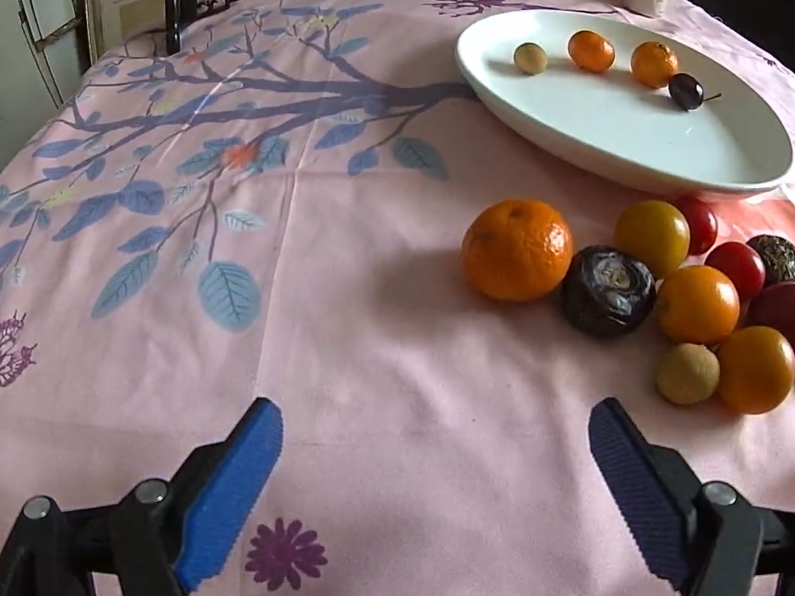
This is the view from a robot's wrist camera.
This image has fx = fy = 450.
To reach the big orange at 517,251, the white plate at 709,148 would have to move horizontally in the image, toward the left.
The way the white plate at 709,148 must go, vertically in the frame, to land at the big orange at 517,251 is down.
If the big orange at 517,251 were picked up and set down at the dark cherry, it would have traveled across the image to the right.
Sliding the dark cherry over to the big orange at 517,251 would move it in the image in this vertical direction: down.
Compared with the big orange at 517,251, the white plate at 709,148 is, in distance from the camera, farther.
